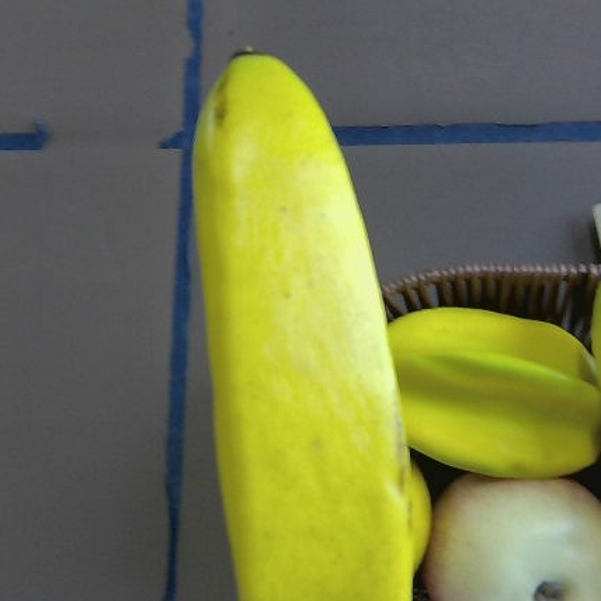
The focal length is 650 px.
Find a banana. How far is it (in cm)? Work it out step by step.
Location: (309, 434)
Edges: (213, 374), (389, 356)
Span in the image = sqrt((389 - 213)^2 + (374 - 356)^2) = 177 px
True span ≈ 3.2 cm
Distance = focal length * true span / span in the image = 650 * 3.2 / 177 = 11.8 cm
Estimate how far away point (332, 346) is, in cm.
11.4
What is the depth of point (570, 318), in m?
0.29
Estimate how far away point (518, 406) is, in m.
0.26
